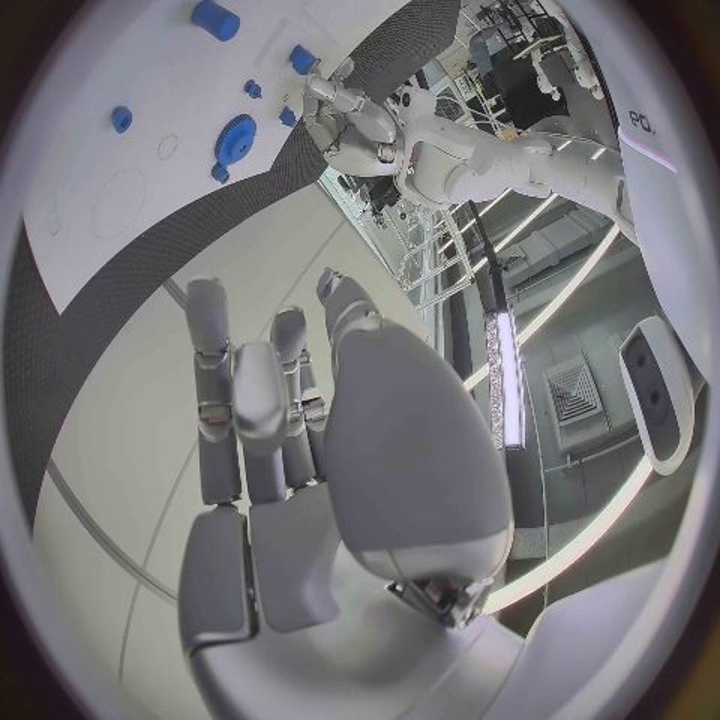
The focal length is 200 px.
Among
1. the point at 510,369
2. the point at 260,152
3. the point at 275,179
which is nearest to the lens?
the point at 260,152

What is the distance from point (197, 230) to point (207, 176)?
105 mm

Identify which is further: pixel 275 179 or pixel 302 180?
pixel 302 180

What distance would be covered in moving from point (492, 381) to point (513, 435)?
6.01 inches

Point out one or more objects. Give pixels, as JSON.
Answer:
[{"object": "blue gear", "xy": [231, 143]}]

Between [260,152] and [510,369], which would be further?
[510,369]

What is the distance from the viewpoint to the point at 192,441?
92.3cm

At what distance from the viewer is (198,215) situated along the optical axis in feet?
0.771

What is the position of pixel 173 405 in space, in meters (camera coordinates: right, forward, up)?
(-0.990, 0.847, -0.201)

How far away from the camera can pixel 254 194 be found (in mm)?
361

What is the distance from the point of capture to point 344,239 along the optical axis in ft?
4.402

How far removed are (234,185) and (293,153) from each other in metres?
0.162

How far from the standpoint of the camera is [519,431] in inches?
18.07

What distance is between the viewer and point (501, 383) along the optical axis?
1.768 ft

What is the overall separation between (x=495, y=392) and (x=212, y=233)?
2.681 ft

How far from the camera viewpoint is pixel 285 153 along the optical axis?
320mm

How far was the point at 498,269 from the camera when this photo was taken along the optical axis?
0.611 meters

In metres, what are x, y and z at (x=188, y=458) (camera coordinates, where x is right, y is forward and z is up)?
(-0.948, 0.889, -0.452)
